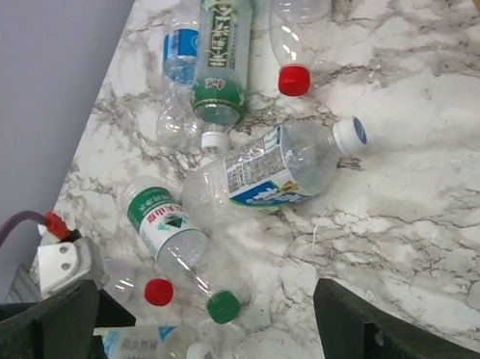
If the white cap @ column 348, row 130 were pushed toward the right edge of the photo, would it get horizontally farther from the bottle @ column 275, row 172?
Yes.
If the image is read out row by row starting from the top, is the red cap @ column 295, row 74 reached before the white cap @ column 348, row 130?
Yes.
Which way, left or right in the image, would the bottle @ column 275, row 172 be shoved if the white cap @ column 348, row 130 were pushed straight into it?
Left.
